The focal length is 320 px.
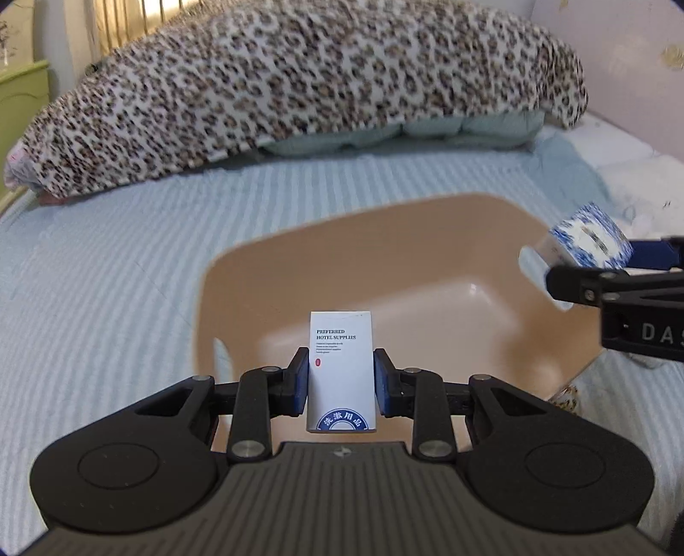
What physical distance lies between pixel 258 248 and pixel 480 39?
61.8cm

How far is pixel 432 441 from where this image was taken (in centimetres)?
6.3

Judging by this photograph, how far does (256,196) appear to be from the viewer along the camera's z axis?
0.51 metres

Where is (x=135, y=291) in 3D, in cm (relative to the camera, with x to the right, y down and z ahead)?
(-27.0, 1.6, 35.2)

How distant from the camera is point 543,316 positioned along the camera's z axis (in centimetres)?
26.9

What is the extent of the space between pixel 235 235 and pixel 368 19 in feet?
1.59

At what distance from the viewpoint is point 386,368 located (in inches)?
4.47

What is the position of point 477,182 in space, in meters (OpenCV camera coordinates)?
(0.246, -0.177, 0.531)

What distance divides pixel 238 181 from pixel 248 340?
0.36 m

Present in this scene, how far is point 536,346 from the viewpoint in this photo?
10.97 inches

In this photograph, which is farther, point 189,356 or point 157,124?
point 157,124

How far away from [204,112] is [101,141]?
26.7 cm

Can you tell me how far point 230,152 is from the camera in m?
0.57

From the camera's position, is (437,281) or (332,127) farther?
(332,127)

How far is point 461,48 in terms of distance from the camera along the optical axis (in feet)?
1.58

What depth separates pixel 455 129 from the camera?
0.65 meters

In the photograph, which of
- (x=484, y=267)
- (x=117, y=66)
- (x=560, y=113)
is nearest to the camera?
(x=484, y=267)

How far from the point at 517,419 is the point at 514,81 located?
706mm

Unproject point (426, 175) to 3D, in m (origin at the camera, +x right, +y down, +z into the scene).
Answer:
(0.151, -0.189, 0.551)

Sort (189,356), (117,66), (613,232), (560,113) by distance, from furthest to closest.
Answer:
(560,113)
(117,66)
(189,356)
(613,232)

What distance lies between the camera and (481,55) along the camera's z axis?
1.595 feet

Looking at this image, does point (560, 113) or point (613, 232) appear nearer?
point (613, 232)

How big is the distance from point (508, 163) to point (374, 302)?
0.51m
